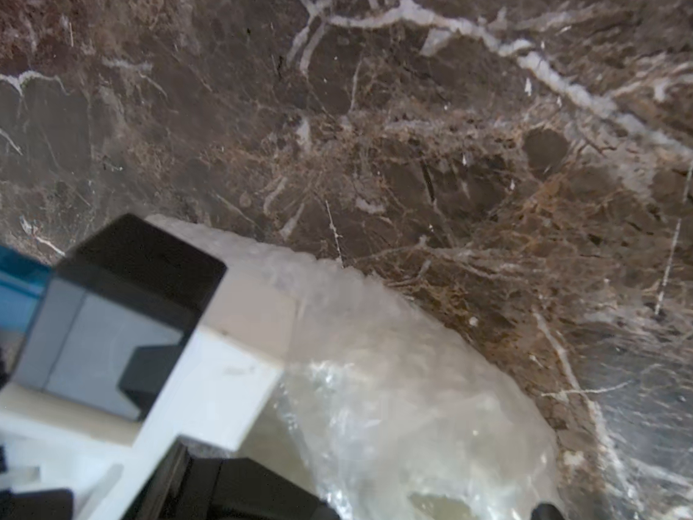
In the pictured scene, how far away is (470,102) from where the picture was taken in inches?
6.21

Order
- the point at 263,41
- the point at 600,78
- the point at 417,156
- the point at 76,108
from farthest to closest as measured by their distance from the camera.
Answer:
the point at 76,108 > the point at 263,41 > the point at 417,156 > the point at 600,78

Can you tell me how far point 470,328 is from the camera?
0.561ft

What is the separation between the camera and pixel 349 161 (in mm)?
197

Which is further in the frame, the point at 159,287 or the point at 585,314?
the point at 585,314

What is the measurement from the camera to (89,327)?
90mm

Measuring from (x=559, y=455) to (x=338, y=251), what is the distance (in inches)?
5.26

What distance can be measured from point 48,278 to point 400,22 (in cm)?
14.4

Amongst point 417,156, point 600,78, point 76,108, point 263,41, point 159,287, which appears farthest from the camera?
point 76,108

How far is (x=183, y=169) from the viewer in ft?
0.882

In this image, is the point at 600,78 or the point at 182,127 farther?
the point at 182,127

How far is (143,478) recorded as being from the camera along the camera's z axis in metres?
0.100

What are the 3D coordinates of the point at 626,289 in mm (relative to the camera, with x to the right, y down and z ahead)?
(101, 9, 131)

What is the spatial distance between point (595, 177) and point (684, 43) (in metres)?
0.044

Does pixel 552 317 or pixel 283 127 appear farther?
pixel 283 127

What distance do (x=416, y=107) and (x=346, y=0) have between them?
0.171 ft

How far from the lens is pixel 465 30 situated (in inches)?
6.12

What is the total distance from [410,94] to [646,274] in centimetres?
11.3

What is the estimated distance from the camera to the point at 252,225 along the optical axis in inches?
9.54

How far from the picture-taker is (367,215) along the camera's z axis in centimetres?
19.5

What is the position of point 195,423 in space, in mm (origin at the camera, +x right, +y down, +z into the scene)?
(-32, 34, 96)

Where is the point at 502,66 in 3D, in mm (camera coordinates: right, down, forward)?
(58, -66, 148)

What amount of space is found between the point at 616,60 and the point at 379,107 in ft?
0.305
